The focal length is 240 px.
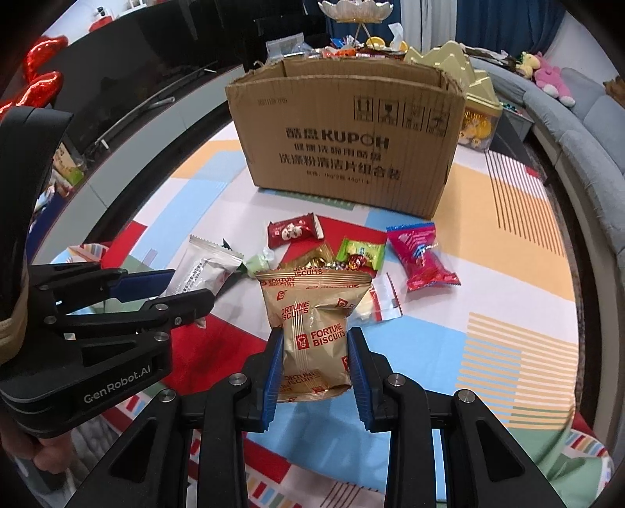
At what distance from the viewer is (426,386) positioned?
168 millimetres

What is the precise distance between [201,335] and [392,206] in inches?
9.59

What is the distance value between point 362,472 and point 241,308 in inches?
7.29

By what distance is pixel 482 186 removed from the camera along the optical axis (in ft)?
0.91

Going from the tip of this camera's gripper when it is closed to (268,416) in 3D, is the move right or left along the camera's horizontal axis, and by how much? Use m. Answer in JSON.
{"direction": "left", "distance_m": 0.017}

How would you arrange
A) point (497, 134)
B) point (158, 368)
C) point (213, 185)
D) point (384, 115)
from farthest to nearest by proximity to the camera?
point (497, 134), point (213, 185), point (384, 115), point (158, 368)

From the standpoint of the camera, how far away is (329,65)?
0.24 m

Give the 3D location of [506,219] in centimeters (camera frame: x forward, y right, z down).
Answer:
(24.5, 25.6, -6.7)

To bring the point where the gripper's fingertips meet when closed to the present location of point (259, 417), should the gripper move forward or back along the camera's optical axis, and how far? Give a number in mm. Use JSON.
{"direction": "back", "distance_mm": 66}

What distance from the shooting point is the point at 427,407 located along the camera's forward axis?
0.197 feet

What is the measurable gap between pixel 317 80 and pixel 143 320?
0.20 meters

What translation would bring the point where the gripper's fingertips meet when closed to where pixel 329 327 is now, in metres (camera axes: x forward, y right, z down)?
(-0.020, 0.005, -0.009)

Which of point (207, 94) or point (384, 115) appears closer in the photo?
point (384, 115)

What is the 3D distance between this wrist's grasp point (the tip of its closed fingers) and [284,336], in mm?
26

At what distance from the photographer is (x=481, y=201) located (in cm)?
26.4

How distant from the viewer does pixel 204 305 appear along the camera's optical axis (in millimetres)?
141

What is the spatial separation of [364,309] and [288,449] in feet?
0.45

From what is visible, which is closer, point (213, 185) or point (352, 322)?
point (352, 322)

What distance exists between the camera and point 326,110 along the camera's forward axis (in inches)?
6.96

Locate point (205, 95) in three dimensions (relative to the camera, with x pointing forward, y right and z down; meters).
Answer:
(1.072, -0.674, -1.062)

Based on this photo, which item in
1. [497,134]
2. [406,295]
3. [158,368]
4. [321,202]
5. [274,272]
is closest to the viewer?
[158,368]

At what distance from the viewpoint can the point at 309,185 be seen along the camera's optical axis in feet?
0.89

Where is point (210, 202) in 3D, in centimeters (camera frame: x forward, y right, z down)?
(31.5, -15.2, -9.7)

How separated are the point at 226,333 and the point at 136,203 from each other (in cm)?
126.8

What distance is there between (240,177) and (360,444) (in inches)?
14.41

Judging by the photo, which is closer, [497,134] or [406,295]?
[406,295]

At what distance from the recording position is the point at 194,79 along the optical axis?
3.745ft
